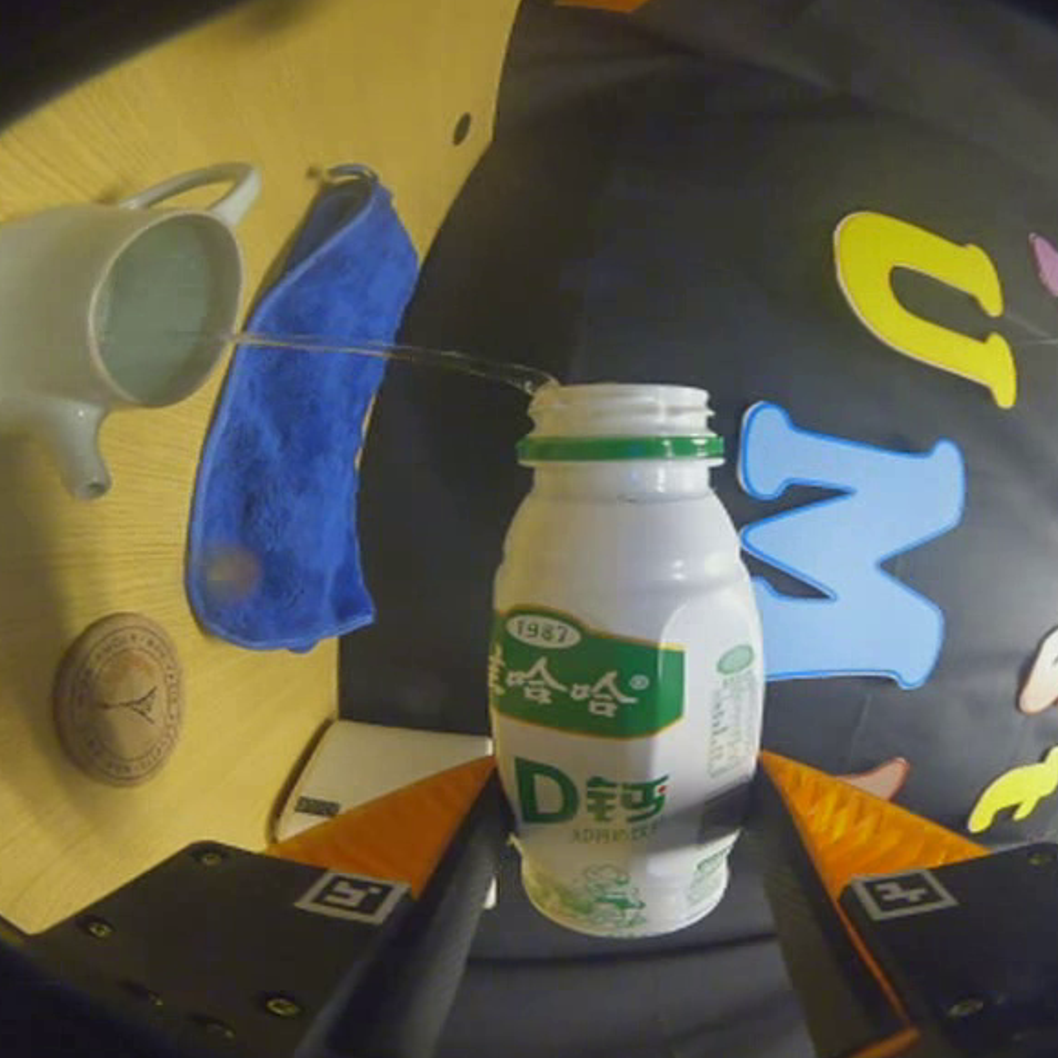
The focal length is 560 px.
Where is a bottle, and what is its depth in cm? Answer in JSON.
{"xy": [625, 612], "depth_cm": 9.7}
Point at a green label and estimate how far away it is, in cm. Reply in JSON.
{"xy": [592, 685], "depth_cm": 10.0}
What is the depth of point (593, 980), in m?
0.544
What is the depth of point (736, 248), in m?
0.485
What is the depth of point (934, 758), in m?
0.615
